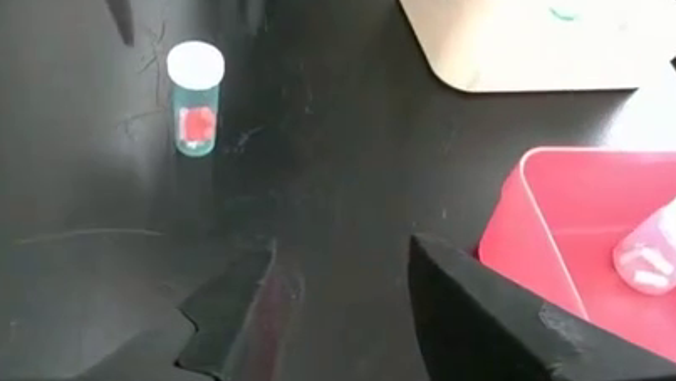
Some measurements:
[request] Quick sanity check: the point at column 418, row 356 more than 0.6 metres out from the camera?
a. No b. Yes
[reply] a
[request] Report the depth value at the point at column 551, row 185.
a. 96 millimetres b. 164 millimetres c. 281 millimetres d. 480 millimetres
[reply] c
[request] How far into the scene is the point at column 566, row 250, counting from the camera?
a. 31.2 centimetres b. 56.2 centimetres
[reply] a
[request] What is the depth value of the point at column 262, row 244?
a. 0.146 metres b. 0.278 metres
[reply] b
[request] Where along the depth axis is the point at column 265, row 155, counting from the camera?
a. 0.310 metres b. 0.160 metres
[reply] a
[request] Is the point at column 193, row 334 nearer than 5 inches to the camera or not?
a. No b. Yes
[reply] b
